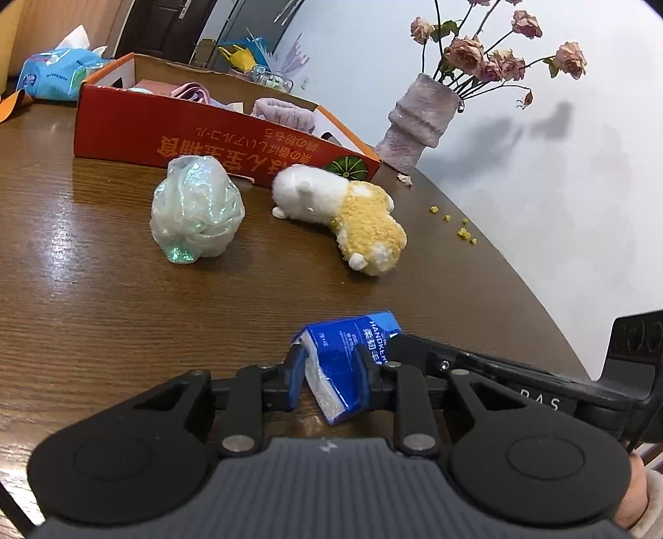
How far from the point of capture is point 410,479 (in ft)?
0.155

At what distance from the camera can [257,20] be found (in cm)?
204.1

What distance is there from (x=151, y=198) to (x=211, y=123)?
0.273 feet

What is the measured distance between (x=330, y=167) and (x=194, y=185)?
0.603 ft

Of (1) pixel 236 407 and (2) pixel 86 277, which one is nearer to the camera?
(1) pixel 236 407

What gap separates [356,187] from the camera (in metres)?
0.281

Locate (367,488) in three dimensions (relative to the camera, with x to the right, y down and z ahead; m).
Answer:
(0.007, 0.037, 0.045)

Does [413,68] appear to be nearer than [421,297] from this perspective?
No

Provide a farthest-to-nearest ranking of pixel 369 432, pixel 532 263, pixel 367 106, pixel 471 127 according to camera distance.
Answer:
1. pixel 367 106
2. pixel 471 127
3. pixel 532 263
4. pixel 369 432

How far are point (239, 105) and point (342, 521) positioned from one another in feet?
1.508

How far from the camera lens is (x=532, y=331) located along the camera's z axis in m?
0.417

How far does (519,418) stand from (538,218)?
698mm

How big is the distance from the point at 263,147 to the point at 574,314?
2.139 feet

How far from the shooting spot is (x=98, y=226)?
0.164 meters

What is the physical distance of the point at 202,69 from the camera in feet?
1.153

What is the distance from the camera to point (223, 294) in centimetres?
18.4

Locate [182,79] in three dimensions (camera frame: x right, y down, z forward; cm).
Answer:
(-21.6, -28.8, 34.6)

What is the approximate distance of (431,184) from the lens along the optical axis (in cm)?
79.2

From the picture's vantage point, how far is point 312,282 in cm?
23.6

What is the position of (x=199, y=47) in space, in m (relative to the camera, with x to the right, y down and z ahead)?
(-1.729, -3.029, 2.965)

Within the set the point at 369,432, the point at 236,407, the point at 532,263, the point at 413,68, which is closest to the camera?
the point at 236,407

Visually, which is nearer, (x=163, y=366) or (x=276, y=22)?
(x=163, y=366)

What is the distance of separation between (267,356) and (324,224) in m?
0.153
